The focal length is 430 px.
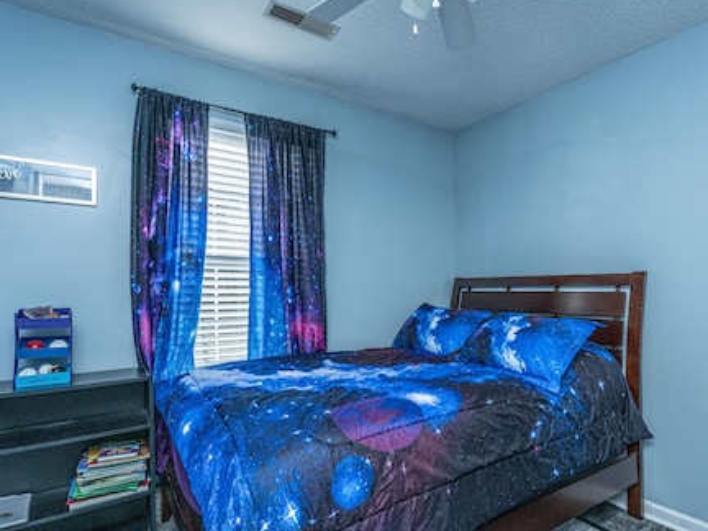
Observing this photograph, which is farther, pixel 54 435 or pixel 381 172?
pixel 381 172

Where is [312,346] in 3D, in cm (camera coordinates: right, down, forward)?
(-27, 57, 299)

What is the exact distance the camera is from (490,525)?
1581 millimetres

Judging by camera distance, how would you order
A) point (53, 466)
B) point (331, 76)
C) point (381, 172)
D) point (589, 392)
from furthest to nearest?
point (381, 172)
point (331, 76)
point (53, 466)
point (589, 392)

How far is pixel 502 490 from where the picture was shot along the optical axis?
156 cm

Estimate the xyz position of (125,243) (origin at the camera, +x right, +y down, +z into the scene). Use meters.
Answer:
(-1.26, -0.11, 2.60)

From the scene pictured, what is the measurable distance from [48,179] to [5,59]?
23.5 inches

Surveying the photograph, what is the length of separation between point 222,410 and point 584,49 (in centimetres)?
270

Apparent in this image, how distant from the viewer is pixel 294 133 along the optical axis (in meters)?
3.07

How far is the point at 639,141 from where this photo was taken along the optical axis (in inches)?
93.2

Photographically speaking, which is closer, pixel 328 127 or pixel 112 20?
pixel 112 20

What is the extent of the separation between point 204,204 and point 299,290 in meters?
0.79

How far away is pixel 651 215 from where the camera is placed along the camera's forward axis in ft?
7.47

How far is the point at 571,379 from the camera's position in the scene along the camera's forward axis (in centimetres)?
193

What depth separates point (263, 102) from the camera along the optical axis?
3.05 m

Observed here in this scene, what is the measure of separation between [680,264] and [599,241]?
1.64 feet

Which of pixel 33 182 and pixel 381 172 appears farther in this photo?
pixel 381 172

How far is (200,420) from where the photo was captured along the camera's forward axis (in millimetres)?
1628

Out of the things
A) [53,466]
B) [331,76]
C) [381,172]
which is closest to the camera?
[53,466]

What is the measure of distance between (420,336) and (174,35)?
89.9 inches

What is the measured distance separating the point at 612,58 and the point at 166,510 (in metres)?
3.65

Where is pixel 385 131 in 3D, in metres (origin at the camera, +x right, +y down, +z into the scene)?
(0.28, -1.07, 3.53)

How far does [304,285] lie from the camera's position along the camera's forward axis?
2.99m
